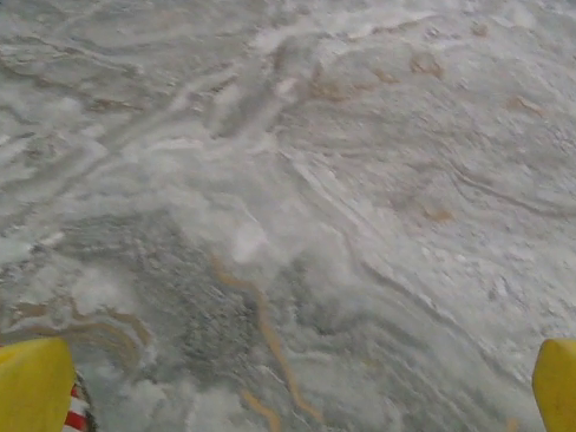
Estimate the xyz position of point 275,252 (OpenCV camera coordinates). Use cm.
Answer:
(-0.4, 1.2, 15.8)

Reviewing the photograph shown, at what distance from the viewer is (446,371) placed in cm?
13.3

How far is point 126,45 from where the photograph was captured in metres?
0.226

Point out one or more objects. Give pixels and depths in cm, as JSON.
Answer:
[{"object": "grey veined marble-look table", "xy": [384, 144], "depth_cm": 17.6}]

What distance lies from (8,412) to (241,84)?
156mm

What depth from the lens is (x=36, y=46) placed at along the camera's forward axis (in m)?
0.234

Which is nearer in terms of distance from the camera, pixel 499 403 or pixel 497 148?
pixel 499 403

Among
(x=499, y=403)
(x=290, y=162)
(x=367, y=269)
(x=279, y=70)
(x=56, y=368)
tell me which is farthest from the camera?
(x=279, y=70)

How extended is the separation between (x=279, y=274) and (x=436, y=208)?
59 mm

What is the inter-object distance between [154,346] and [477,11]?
0.655 ft

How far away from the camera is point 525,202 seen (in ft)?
0.515

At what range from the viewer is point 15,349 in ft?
0.280

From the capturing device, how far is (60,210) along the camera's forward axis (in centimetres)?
17.8

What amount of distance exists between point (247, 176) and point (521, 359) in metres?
0.108

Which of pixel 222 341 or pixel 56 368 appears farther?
pixel 222 341

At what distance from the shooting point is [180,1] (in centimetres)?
24.0

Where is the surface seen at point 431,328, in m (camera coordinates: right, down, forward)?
(0.043, 0.034, 0.139)

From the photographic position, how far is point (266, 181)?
0.174 meters
